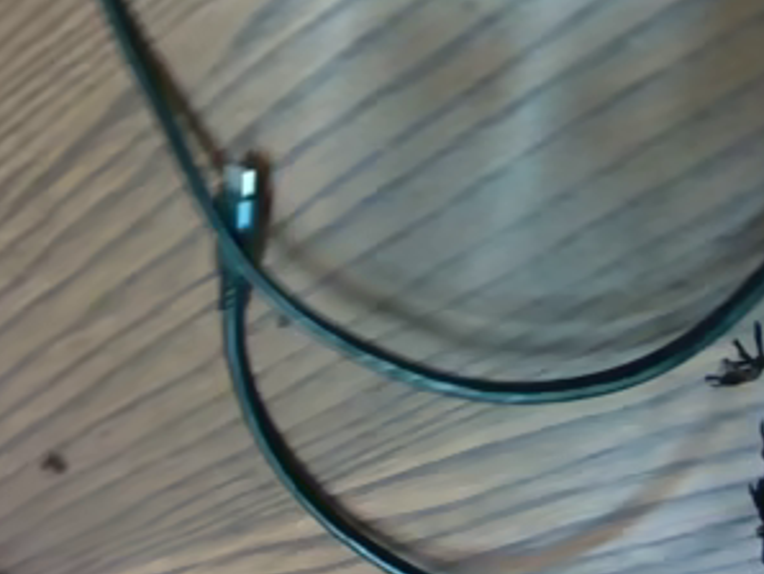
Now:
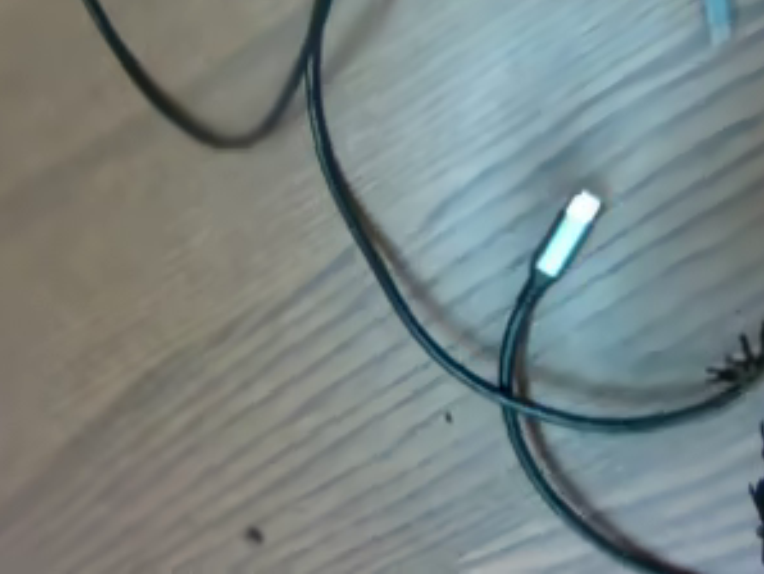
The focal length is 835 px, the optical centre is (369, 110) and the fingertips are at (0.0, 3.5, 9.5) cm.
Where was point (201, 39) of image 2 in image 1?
out of view
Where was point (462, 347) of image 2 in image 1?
[285, 251]
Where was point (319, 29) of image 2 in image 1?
out of view
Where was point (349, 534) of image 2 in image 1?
[167, 465]
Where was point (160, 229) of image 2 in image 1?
out of view
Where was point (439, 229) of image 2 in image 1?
[252, 57]
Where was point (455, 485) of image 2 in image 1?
[297, 409]
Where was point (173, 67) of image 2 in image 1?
out of view
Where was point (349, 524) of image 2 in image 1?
[166, 453]
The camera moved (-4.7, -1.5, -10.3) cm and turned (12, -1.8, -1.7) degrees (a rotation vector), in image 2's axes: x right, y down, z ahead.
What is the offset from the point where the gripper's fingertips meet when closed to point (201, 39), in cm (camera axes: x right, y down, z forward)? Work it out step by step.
Match in image 1: out of view, so can't triangulate
Estimated depth ≈ 33.1 cm
Right of the camera = (x − centre x) × depth / focal length = (201 − 369) × 33.1 / 835 = -6.7 cm
Down from the camera = (y − centre y) × depth / focal length = (39 − 110) × 33.1 / 835 = -2.8 cm
From the fingertips = (right, down, depth) − fingertips = (-6.7, -2.8, 33.1) − (0.0, 3.5, 9.5) = (-6.7, -6.3, 23.6) cm
Is that point where the fingertips would close? no
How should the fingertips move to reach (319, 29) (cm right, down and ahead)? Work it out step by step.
Match in image 1: out of view, so can't triangulate
Estimated depth ≈ 31.3 cm
Right of the camera = (x − centre x) × depth / focal length = (319 − 369) × 31.3 / 835 = -1.9 cm
Down from the camera = (y − centre y) × depth / focal length = (29 − 110) × 31.3 / 835 = -3.0 cm
From the fingertips = (right, down, depth) − fingertips = (-1.9, -3.0, 31.3) − (0.0, 3.5, 9.5) = (-1.9, -6.5, 21.8) cm
Is that point where the fingertips would close? no
